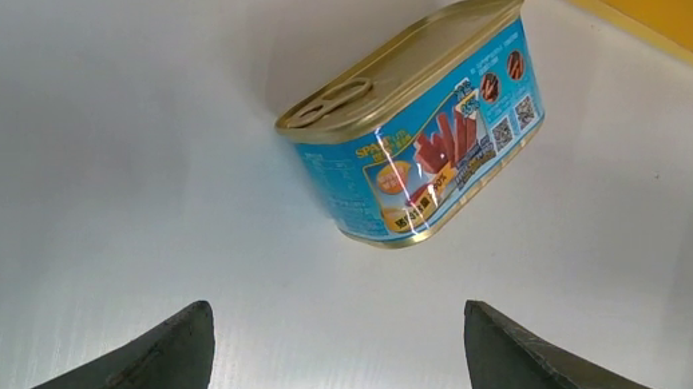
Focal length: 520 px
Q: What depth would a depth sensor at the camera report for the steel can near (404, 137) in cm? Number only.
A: 16.4
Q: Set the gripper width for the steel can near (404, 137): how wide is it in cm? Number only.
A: 9.2
